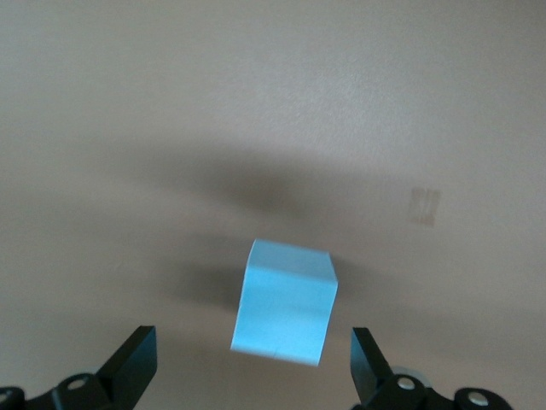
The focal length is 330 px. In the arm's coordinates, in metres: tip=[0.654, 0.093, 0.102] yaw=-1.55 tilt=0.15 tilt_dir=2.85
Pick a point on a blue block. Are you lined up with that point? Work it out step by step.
Blue block: at (283, 301)
Where the gripper would land: (264, 278)
Error right in the picture ≈ 0.013 m
Error up in the picture ≈ -0.015 m
Picture right, in the arm's axes = (cos(yaw), sin(yaw)) = (cos(-1.55), sin(-1.55)) = (0.021, -1.000)
Picture up, in the arm's axes = (-sin(yaw), cos(yaw)) = (1.000, 0.021)
Move = error right · picture right + error up · picture up = 0.013 · (0.021, -1.000) + (-0.015) · (1.000, 0.021) = (-0.015, -0.013) m
Target = tip + move = (0.654, 0.093) + (-0.015, -0.013) = (0.639, 0.080) m
Length of the move = √((-0.015)² + (-0.013)²) = 0.01985 m
Lined up (within 0.02 m)? 0.01985 < 0.02, so yes
